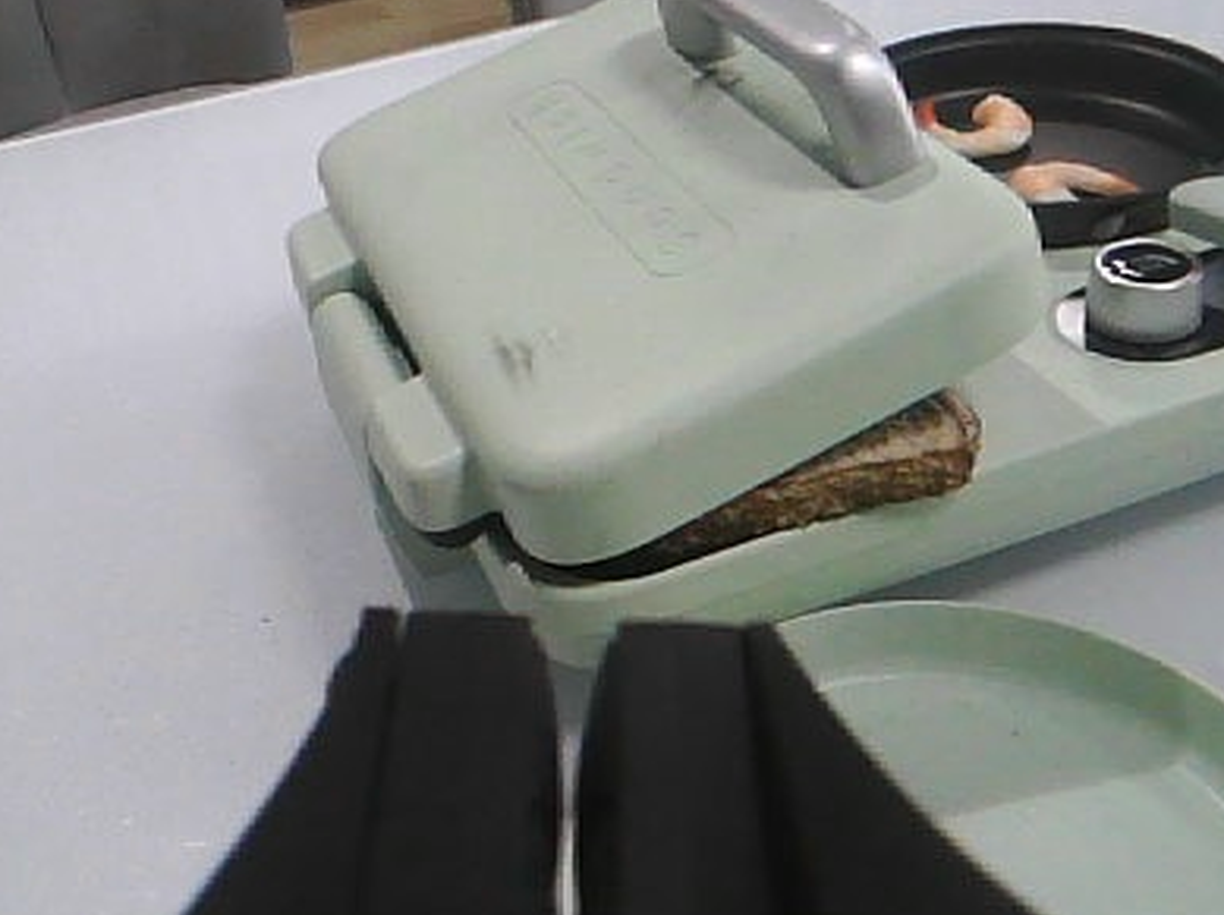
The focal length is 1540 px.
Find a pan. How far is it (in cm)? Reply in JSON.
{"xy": [1137, 105], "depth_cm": 61.9}
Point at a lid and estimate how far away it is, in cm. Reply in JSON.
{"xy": [662, 262], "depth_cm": 44.0}
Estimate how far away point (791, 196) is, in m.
0.444
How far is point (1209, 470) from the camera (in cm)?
47.1
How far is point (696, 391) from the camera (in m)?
0.396
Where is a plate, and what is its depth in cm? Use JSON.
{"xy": [1074, 762], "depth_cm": 40.7}
